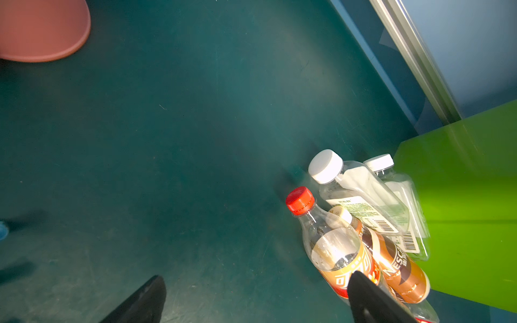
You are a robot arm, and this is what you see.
Prompt: Holding the orange label at (363, 264) still, which way must the gripper be shifted, right or left as the camera sees it, to end up at the orange label at (363, 264)?
Response: right

Prompt: If the frame stays fixed, which way must the picture move to put the orange label at (363, 264) in the centre, left or right?
Response: left

Prompt: Which edge of the orange-brown bottle at (406, 278), right or left as the camera sees it, should a person grab to hold it at the end farthest from the gripper?
Response: right

